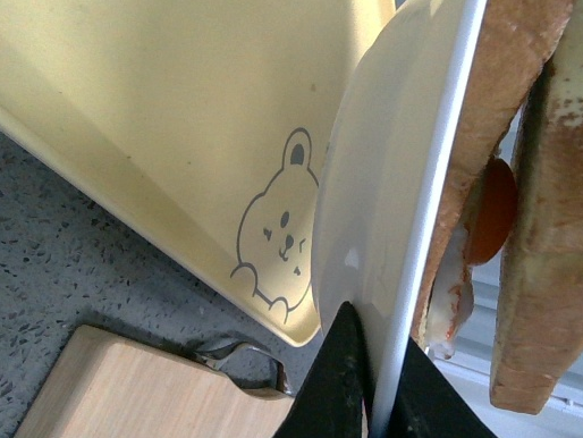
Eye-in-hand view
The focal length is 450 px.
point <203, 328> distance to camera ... 20 centimeters
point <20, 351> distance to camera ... 13 centimeters
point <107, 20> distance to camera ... 13 centimeters
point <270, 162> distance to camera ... 21 centimeters
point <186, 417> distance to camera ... 18 centimeters
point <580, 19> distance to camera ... 9 centimeters
